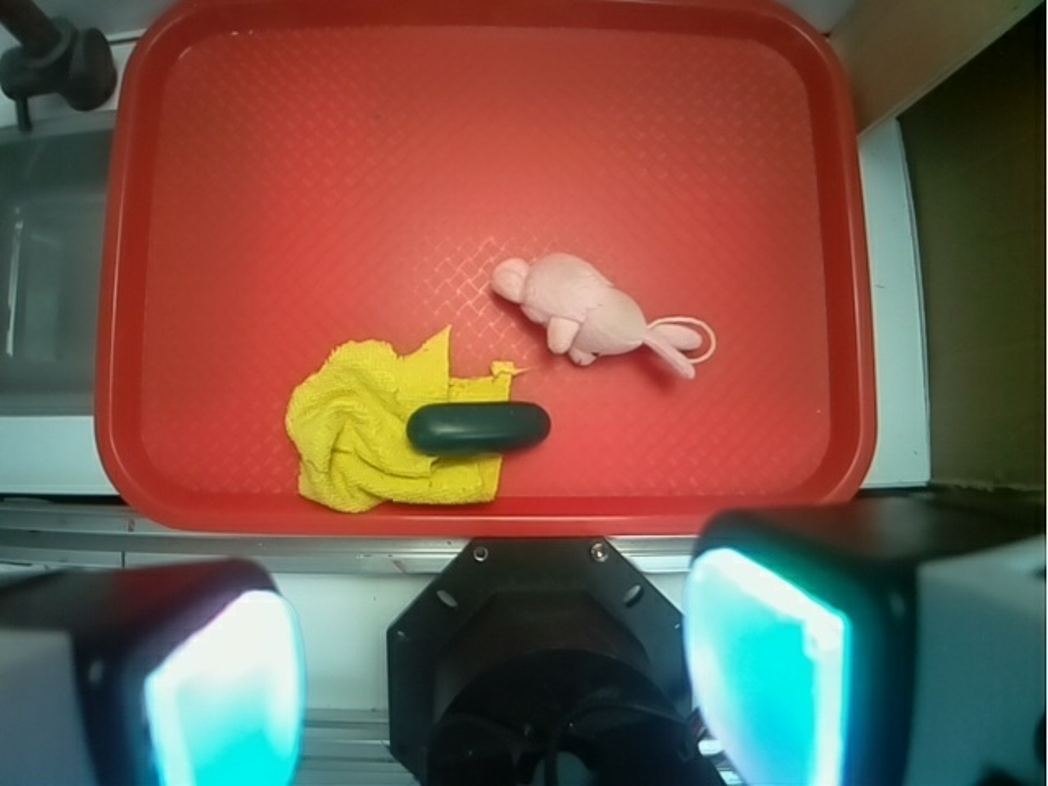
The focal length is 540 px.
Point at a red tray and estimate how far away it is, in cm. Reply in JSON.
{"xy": [493, 516], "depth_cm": 26.7}
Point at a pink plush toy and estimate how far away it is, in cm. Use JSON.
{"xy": [591, 310], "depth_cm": 25.7}
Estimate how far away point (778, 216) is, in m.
0.298
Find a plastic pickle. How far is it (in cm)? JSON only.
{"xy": [477, 428], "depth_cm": 25.1}
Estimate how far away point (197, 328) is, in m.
0.284
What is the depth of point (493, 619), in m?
0.240
